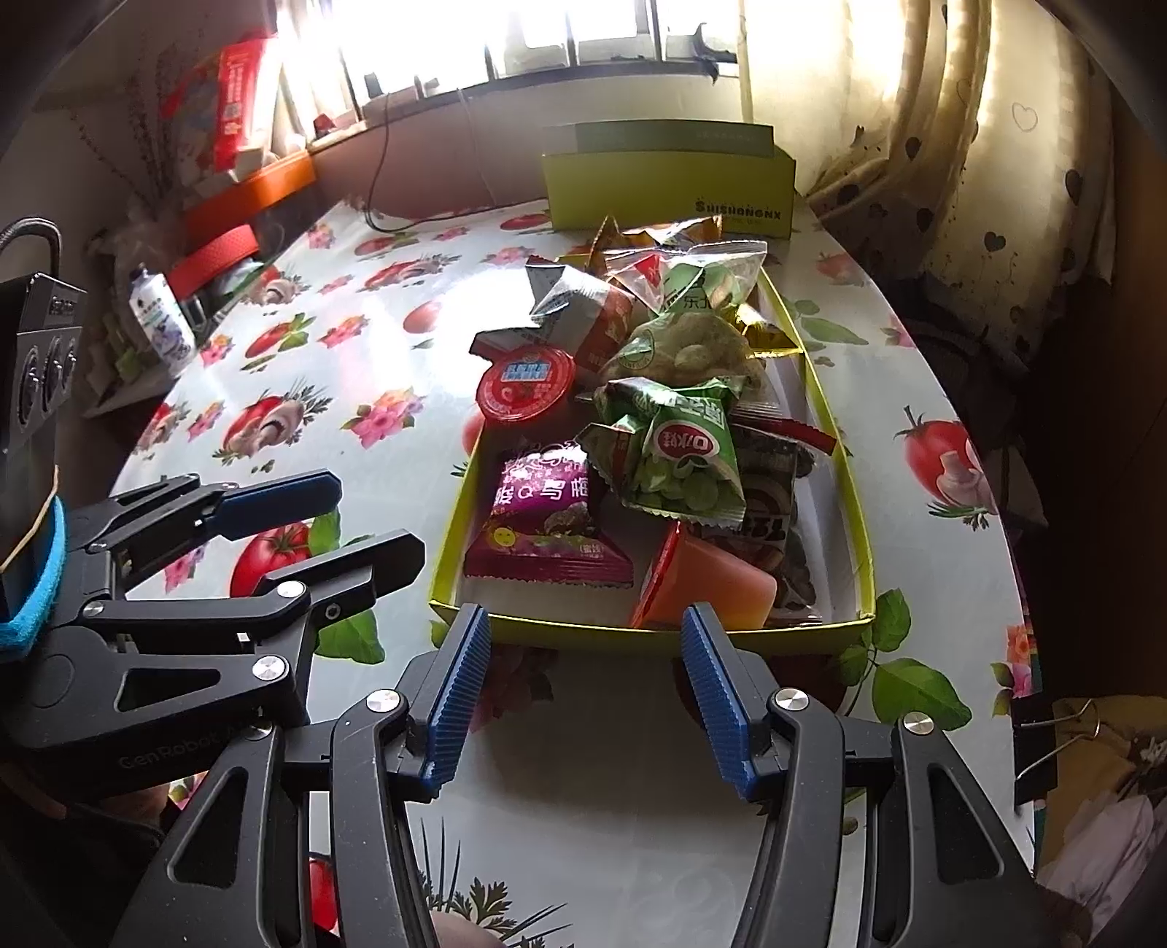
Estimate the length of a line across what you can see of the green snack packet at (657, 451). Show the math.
Actual span ~ 4.8 cm
Edges: (585, 451), (734, 452)
Apparent span = sqrt((734 - 585)**2 + (452 - 451)**2) = 149 px
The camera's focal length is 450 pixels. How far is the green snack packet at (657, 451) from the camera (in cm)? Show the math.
Distance = focal length * actual span / apparent span = 450 * 4.8 / 149 = 14.5 cm
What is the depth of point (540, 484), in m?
0.168
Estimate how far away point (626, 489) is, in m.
0.151
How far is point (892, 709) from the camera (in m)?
0.127
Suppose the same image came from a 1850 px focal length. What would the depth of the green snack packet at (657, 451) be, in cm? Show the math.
Distance = focal length * actual span / apparent span = 1850 * 4.8 / 149 = 59.6 cm
